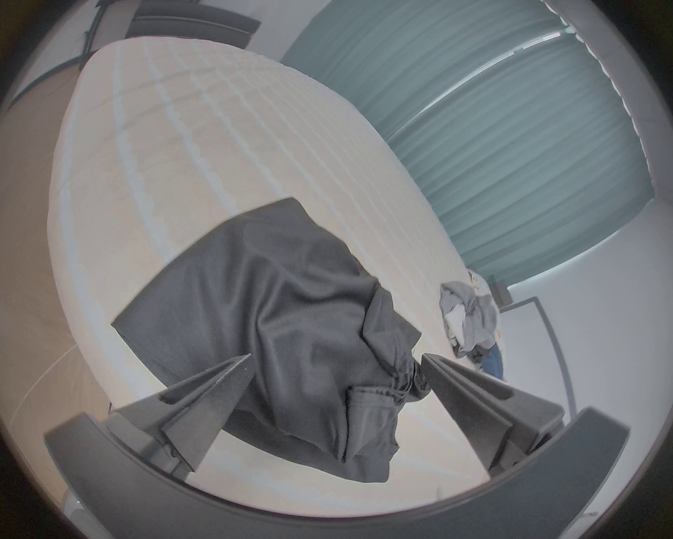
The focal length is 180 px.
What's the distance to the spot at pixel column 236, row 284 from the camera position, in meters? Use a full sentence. In camera coordinates, the spot at pixel column 236, row 284 has a depth of 0.130 m.
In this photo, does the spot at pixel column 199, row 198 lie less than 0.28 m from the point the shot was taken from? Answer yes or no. Yes
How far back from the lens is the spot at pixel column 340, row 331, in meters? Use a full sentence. In this image, the depth of the spot at pixel column 340, row 331 is roughly 0.166 m.
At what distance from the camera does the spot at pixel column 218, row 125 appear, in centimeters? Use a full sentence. In this image, the depth of the spot at pixel column 218, row 125 is roughly 19.0 cm.
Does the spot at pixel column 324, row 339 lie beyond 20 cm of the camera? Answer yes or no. No
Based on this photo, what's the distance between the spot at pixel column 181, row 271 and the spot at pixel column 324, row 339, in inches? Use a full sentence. From the spot at pixel column 181, row 271 to the spot at pixel column 324, row 339 it is 5.0 in.
